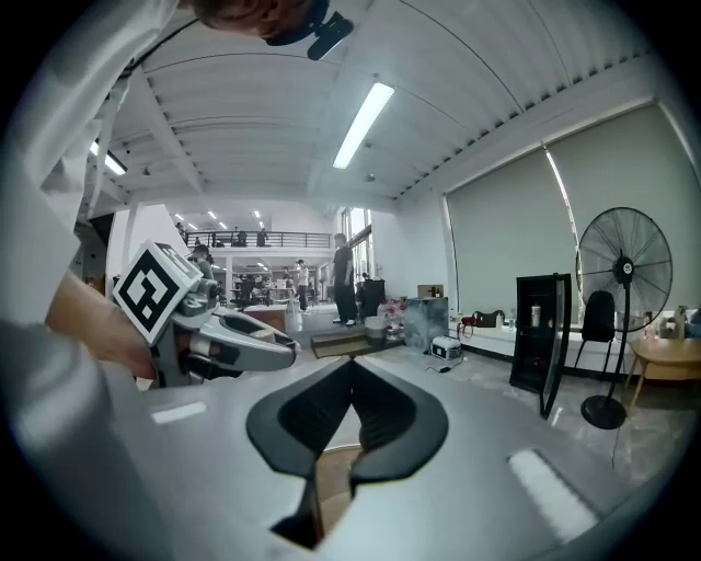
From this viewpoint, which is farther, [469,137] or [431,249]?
[431,249]

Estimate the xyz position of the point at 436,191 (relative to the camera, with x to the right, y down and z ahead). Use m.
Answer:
(1.400, -1.435, 2.477)

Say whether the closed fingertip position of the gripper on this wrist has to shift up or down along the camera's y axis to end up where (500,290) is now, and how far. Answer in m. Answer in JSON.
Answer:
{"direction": "down", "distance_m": 0.149}

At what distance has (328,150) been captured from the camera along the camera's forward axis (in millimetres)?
1909

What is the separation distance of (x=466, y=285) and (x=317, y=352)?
2463 millimetres

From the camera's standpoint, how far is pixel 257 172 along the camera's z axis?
2.185m

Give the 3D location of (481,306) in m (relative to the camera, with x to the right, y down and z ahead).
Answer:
(1.821, 0.440, 2.016)

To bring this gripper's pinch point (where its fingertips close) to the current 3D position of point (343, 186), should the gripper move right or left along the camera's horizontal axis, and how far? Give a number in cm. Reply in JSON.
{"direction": "left", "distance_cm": 19.1}

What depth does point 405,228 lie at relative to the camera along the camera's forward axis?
325.7 cm

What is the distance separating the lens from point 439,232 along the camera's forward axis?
248.8cm

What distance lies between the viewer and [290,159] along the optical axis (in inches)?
79.98

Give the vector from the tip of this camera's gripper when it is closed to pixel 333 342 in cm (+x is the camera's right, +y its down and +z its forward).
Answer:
(-32.3, 102.5, 244.7)

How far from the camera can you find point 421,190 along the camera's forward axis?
267.7 cm

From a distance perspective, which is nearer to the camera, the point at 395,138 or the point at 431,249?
the point at 395,138

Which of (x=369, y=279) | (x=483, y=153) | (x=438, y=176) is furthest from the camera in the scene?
(x=369, y=279)

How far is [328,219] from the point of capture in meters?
8.336

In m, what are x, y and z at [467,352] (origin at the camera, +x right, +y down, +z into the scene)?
(1.612, 1.095, 1.976)

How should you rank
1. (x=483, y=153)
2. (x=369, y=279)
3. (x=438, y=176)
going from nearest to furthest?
1. (x=483, y=153)
2. (x=438, y=176)
3. (x=369, y=279)

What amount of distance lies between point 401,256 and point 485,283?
5.797 ft

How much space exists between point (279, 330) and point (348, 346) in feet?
3.516

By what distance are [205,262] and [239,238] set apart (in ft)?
24.266

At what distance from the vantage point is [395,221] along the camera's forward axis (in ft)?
11.652

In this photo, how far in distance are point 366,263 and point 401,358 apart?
12.453 feet

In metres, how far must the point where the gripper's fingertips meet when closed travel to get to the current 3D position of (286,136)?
2.451

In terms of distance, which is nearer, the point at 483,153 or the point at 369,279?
the point at 483,153

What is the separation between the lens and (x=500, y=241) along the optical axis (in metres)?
1.736

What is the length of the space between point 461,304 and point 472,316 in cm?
34.0
